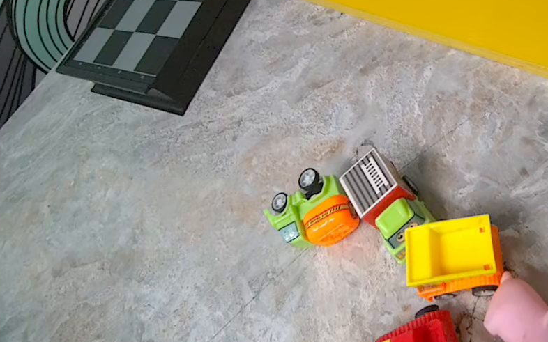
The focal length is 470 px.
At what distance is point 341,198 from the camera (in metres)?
0.275

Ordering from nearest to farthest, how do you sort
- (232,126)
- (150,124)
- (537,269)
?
(537,269) < (232,126) < (150,124)

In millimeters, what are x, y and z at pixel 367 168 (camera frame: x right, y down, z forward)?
(50, -1, 251)

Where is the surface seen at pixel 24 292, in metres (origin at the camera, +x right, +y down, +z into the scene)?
(-0.182, 0.084, 0.474)

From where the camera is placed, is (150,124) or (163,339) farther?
(150,124)

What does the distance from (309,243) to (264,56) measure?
0.578ft

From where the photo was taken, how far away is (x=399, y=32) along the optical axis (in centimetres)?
32.0

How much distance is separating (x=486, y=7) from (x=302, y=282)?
195mm

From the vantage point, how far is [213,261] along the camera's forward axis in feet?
1.158

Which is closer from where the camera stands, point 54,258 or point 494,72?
point 494,72

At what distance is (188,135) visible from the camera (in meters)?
0.426

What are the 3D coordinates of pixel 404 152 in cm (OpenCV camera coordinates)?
(7.9, -1.0, 28.1)

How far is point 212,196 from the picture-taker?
37.7 cm

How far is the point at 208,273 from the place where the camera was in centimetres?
35.1

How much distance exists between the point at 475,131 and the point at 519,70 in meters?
0.044

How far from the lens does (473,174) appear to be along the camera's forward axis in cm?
24.6

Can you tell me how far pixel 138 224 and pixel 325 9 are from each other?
21.1 cm

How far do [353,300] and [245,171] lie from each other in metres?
0.132

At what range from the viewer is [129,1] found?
1.685ft

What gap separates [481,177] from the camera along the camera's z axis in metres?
0.241

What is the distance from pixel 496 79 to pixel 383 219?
105 mm

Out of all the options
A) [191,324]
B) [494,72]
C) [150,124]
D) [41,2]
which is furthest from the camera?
[41,2]

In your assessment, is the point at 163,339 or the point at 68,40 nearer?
the point at 163,339
